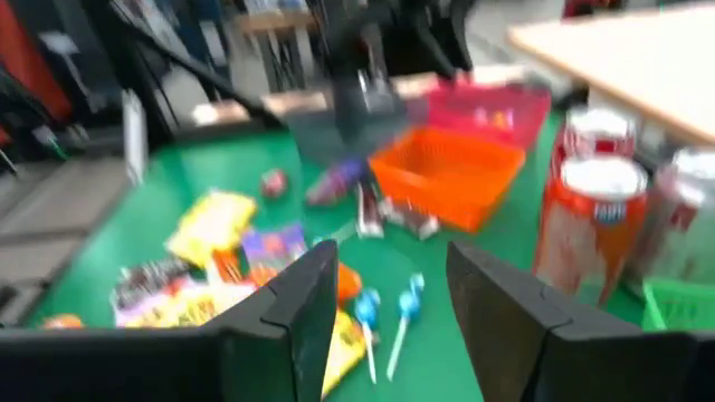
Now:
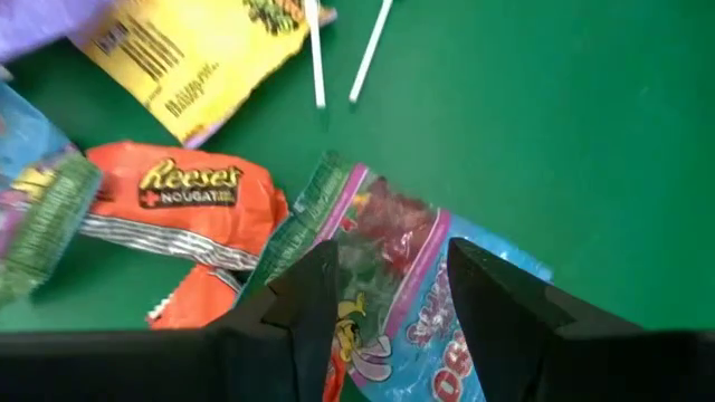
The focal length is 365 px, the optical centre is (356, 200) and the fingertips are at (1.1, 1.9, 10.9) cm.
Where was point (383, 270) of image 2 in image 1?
out of view
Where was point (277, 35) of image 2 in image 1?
[352, 348]
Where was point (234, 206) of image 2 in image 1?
out of view
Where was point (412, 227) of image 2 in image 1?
out of view
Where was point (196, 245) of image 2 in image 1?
out of view
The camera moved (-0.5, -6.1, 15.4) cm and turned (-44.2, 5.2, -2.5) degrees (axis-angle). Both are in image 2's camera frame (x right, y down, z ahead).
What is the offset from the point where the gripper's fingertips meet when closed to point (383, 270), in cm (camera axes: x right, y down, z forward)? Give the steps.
Same point in image 1: out of view, so can't triangulate
Depth ≈ 12.4 cm
Right of the camera = (x - centre x) × depth / focal length = (383 - 356) × 12.4 / 365 = 0.9 cm
Down from the camera = (y - centre y) × depth / focal length = (270 - 200) × 12.4 / 365 = 2.4 cm
Offset = (right, down, depth) - fingertips = (0.9, 2.4, 12.4) - (1.1, 1.9, 10.9) = (-0.2, 0.5, 1.5) cm
Is that point where the fingertips would close? maybe
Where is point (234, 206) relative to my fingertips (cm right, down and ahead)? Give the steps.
Same point in image 1: out of view, so can't triangulate
Depth ≈ 12.1 cm
Right of the camera = (x - centre x) × depth / focal length = (234 - 356) × 12.1 / 365 = -4.0 cm
Down from the camera = (y - centre y) × depth / focal length = (206 - 200) × 12.1 / 365 = 0.2 cm
Offset = (right, down, depth) - fingertips = (-4.0, 0.2, 12.1) - (1.1, 1.9, 10.9) = (-5.1, -1.7, 1.2) cm
Is that point where the fingertips would close? no
